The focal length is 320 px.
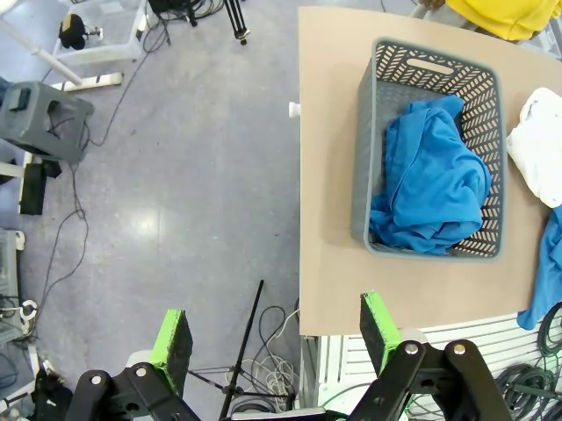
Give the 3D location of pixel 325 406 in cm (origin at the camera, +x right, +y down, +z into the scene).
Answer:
(10.1, 43.4, 61.5)

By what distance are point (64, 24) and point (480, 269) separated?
78.18 inches

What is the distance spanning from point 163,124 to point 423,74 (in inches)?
48.58

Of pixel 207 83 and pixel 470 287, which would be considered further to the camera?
pixel 207 83

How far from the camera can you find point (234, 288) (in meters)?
1.365

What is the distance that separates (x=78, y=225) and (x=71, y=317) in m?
0.494

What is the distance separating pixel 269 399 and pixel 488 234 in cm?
125.4

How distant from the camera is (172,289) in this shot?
4.487ft

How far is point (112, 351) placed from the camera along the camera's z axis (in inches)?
53.51

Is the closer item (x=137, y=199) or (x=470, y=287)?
(x=470, y=287)

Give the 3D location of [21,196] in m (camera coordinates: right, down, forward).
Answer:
(-1.404, -0.086, 1.316)

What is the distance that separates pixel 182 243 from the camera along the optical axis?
1.373 meters

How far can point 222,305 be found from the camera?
4.473 ft

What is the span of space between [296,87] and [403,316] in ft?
3.855

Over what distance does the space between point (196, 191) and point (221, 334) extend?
0.658 metres

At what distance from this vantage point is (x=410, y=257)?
383 millimetres

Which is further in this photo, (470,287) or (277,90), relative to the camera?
(277,90)

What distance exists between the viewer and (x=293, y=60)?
139.4cm

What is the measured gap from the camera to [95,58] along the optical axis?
1.350 m

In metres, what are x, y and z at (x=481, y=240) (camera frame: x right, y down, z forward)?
(0.315, 0.044, 0.426)

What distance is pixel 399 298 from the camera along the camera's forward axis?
502mm
